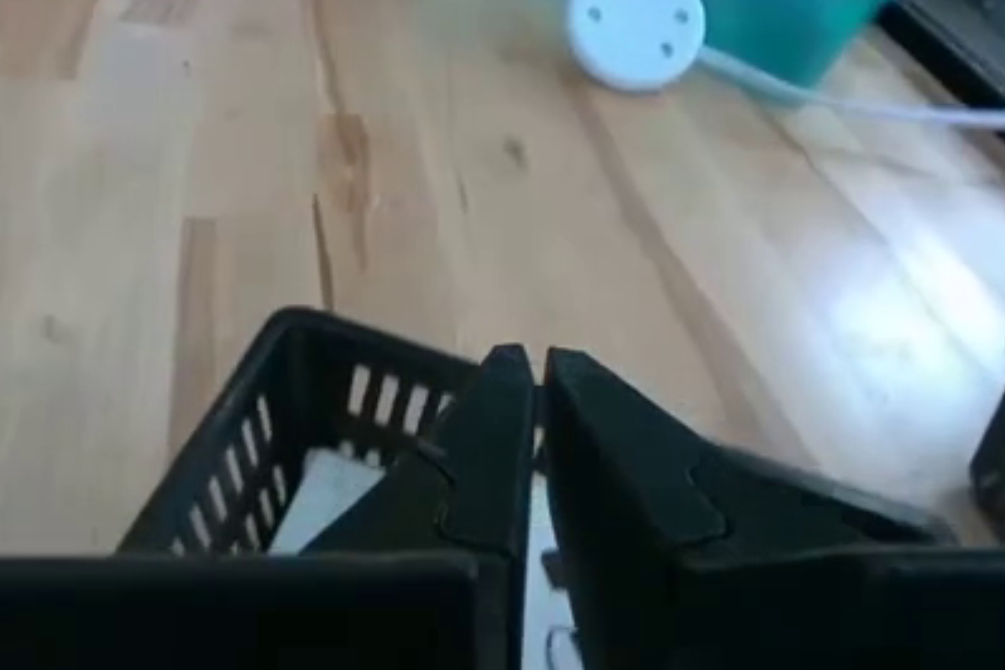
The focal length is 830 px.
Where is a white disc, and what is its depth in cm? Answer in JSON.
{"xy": [638, 26], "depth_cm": 39.0}
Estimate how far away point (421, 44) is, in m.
0.390
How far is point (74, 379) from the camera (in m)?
0.221
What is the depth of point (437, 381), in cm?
19.1
